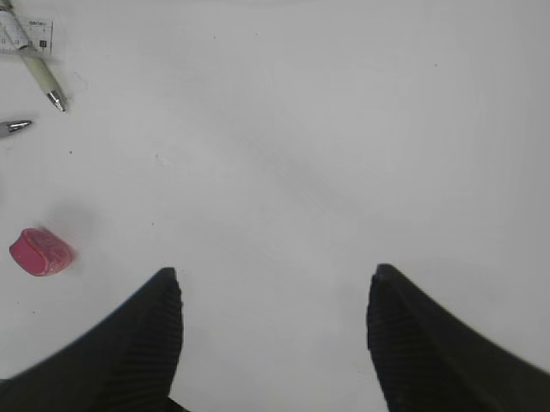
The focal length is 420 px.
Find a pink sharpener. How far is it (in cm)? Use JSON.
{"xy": [39, 251], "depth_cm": 31.0}
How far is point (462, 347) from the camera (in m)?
0.08
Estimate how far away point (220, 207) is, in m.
0.35
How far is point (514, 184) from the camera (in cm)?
35.6
